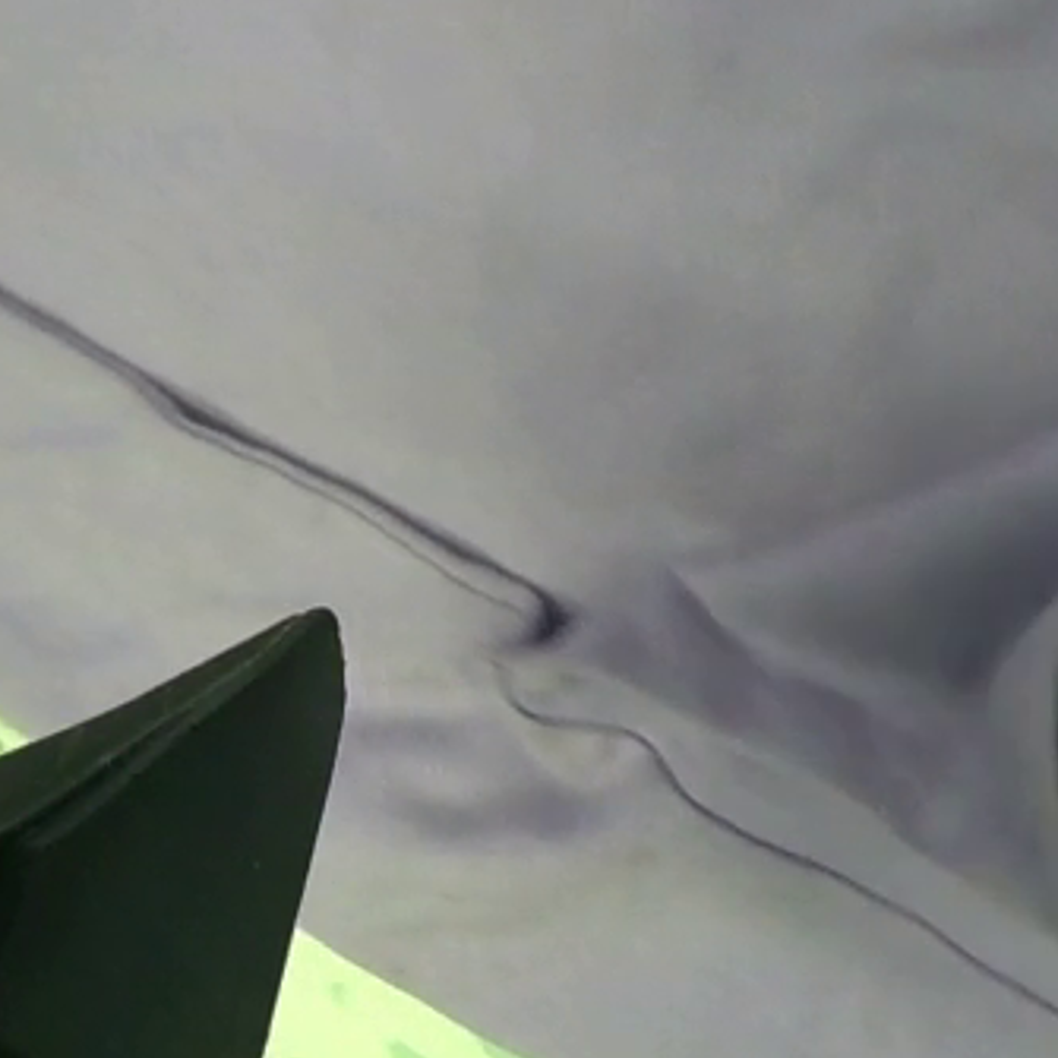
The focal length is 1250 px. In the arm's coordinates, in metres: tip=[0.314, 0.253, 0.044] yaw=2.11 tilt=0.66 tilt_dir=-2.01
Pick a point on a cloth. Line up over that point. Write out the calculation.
Cloth: at (898, 200)
Spot straight below the gripper: (796, 547)
Gap right in the image ≈ 0.013 m
Gap up in the image ≈ 0.049 m
Image right, in the arm's axes = (cos(yaw), sin(yaw)) = (cos(2.11), sin(2.11)) = (-0.513, 0.858)
Image up, in the arm's axes = (-sin(yaw), cos(yaw)) = (-0.858, -0.513)
Move = gap right × image right + gap up × image up = 0.013 × (-0.513, 0.858) + 0.049 × (-0.858, -0.513) = (-0.049, -0.014) m
Target = tip + move = (0.314, 0.253) + (-0.049, -0.014) = (0.265, 0.239) m
Distance to move = √((-0.049)² + (-0.014)²) = 0.051 m
Already lined up (within 0.02 m)? 0.051 ≥ 0.02, so no
